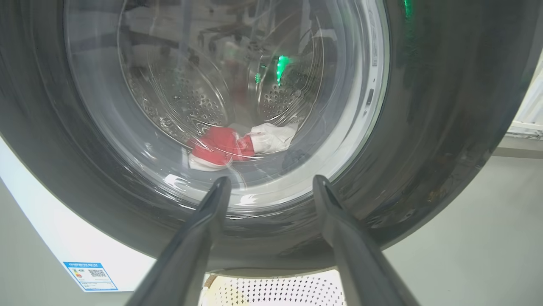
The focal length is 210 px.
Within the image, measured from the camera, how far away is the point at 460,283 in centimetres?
54.3

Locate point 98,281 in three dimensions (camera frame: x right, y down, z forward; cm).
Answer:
(-34.9, 26.4, 38.9)

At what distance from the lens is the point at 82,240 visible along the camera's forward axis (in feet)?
1.060

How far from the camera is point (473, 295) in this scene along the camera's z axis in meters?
0.516

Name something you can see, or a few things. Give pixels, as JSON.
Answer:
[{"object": "clothes", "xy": [220, 146]}]

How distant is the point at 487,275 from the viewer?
55.6 cm

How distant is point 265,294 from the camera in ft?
1.446

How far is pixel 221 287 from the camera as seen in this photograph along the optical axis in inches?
14.93

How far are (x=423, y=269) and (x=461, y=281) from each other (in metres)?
0.110

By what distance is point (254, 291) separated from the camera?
0.431 metres

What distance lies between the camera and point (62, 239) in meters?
0.317

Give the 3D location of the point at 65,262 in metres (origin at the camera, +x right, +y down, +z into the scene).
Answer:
(-0.376, 0.204, 0.348)
